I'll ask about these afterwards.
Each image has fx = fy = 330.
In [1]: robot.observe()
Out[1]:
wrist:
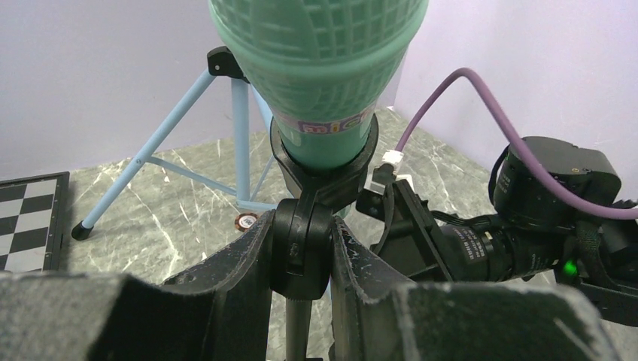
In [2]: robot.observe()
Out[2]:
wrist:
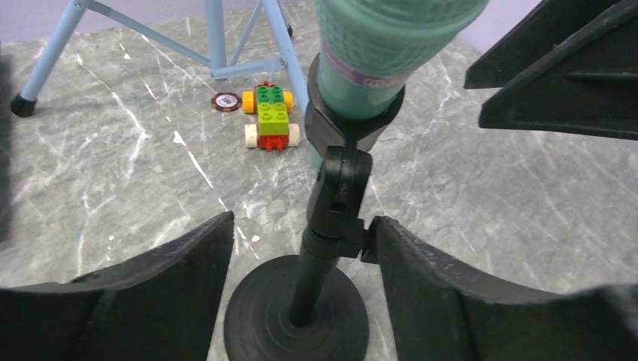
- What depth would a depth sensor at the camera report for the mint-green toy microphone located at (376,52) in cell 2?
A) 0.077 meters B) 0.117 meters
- A
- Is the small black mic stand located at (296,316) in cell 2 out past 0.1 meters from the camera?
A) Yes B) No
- A
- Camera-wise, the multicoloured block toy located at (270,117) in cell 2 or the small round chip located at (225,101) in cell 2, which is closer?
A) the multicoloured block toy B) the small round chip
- A
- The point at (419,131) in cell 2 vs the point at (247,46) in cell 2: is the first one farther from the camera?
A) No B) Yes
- A
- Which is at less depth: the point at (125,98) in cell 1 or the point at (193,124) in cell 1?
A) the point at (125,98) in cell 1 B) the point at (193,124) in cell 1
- A
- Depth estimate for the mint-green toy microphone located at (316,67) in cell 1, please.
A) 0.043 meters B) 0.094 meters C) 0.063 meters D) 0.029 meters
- C
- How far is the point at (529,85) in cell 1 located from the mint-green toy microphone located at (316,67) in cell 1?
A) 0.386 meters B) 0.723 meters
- B
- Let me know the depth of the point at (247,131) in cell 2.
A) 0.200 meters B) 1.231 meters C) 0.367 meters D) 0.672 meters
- C
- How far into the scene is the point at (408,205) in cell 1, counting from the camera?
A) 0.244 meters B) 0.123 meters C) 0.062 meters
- A
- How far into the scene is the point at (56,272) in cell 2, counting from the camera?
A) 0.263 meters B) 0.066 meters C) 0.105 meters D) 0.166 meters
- A
